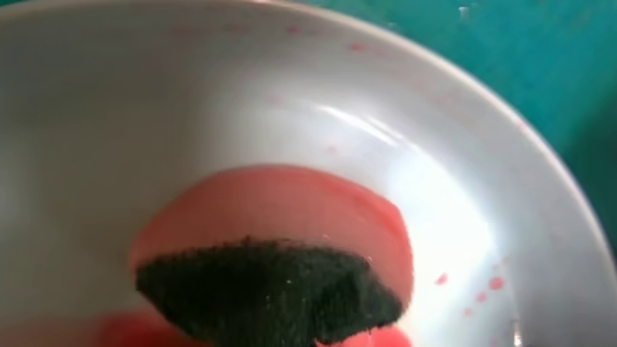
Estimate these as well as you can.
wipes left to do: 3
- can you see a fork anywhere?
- no, there's no fork in view.
- What's the z-distance of the dark sponge @ (265, 299) from the camera? Tell me briefly.
- 3.0 inches from the camera.
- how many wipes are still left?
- 3 wipes
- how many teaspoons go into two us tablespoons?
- two us tablespoons is six teaspoons.
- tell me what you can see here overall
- it's a close-up of a shiny white plate with red spots and smears on it. a pinkish-red sponge with a dark scrubby side is in front of it, and there's a teal surface behind.
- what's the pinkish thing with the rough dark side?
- a sponge
- Distance of the dark sponge @ (265, 299) relative to the pale plate @ (23, 171)? Tell me briefly.
- Somewhere around 2.0 inches.
